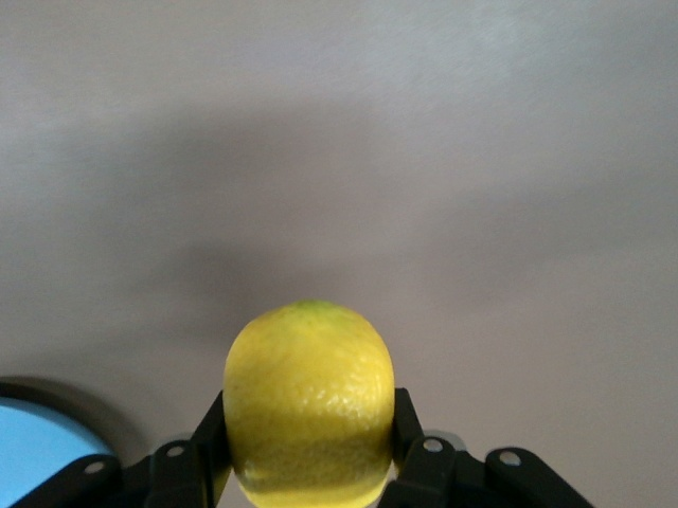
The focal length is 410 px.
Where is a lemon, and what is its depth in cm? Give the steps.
Location: (309, 369)
Endpoints: (224, 404), (393, 404)
Span in the image = 393 − 224 = 169 px
Actual span ≈ 5.6 cm
Distance from the camera = focal length × actual span ÷ span in the image = 410 × 5.6 ÷ 169 = 13.6 cm
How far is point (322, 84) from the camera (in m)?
0.25
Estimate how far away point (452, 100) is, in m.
0.25
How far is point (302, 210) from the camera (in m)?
0.28
